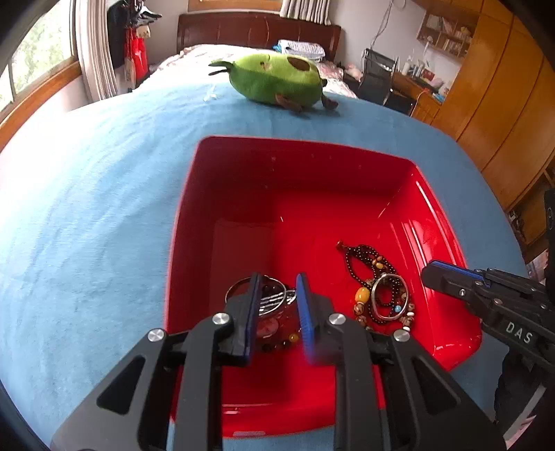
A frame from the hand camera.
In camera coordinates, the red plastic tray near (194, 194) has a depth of 6.5 inches.
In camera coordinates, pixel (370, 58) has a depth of 57.7 inches.
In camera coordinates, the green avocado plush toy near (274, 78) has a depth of 12.2 inches.
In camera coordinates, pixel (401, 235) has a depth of 9.5 inches.
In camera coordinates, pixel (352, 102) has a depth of 17.9 inches.
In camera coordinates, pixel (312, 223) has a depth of 9.1 inches.
